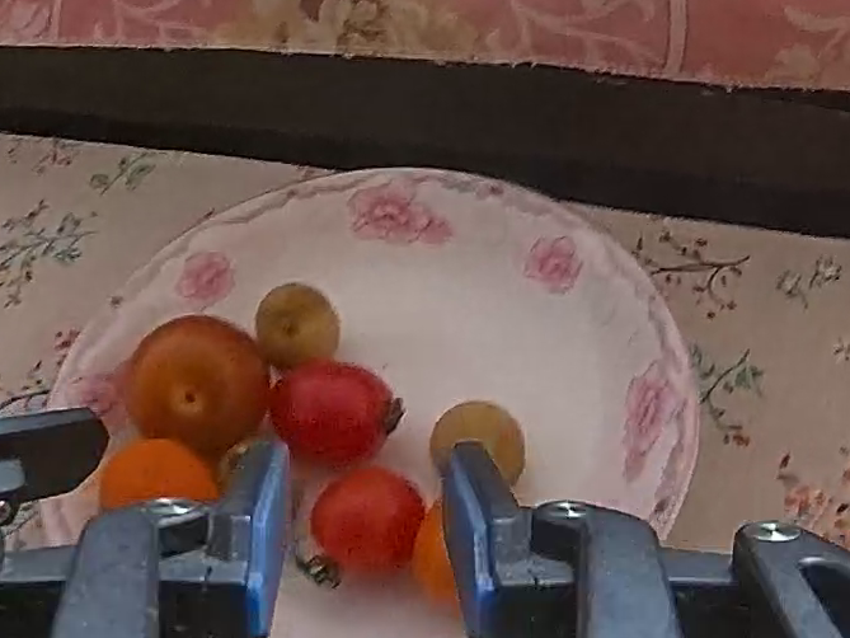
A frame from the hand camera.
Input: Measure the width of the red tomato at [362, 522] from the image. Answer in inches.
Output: 1.0 in
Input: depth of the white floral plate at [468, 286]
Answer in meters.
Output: 0.300 m
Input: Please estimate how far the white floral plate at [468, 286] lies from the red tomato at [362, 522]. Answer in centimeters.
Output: 9.7 cm
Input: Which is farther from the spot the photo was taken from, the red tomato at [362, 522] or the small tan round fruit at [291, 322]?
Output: the small tan round fruit
